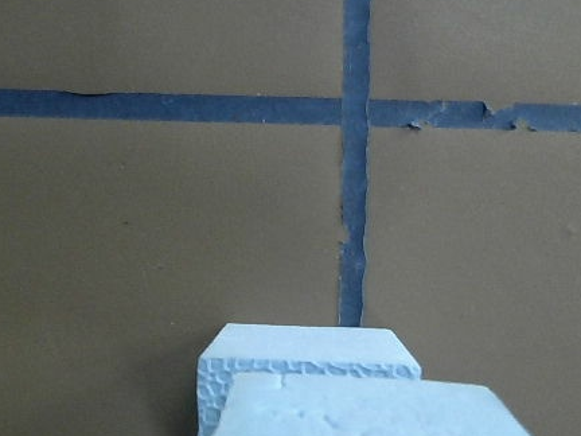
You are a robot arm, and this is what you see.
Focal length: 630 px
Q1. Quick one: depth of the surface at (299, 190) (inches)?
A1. Somewhere near 8.8 in.

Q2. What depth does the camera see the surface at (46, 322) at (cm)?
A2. Roughly 22.4 cm from the viewpoint.

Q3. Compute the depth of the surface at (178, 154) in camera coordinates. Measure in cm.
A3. I'd say 22.5 cm.

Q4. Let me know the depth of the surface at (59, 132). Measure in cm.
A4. Maybe 22.5 cm.

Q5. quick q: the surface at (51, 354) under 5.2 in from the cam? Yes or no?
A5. No.

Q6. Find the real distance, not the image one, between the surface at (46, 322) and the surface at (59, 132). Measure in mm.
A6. It's about 67 mm.

